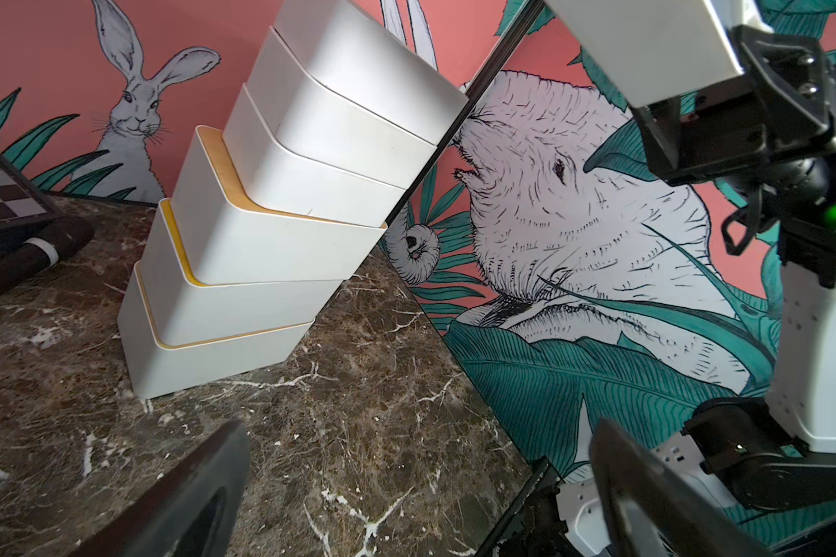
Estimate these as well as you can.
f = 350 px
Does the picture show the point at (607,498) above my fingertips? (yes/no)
No
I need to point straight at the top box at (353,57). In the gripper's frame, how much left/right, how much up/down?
Left: 1.9 in; up: 3.3 in
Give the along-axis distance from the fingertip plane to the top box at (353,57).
9.8 in
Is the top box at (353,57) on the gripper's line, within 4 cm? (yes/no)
No
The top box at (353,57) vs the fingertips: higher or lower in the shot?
Higher
